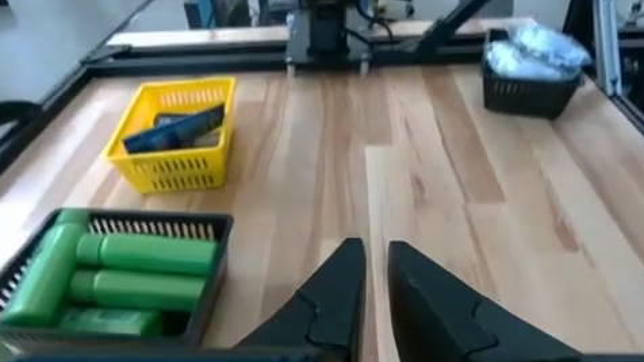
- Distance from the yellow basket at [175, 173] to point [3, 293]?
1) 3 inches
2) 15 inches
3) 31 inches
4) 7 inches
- 4
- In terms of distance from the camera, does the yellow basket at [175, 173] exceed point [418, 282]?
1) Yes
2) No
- 1
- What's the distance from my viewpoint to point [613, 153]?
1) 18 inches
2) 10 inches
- 1
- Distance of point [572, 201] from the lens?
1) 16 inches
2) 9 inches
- 1
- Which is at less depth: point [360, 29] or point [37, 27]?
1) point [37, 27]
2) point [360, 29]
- 2
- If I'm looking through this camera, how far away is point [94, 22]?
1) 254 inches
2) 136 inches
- 2
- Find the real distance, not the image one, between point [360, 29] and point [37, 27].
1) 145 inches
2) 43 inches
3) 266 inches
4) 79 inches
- 1
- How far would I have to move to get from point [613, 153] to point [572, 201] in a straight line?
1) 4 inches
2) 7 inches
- 1
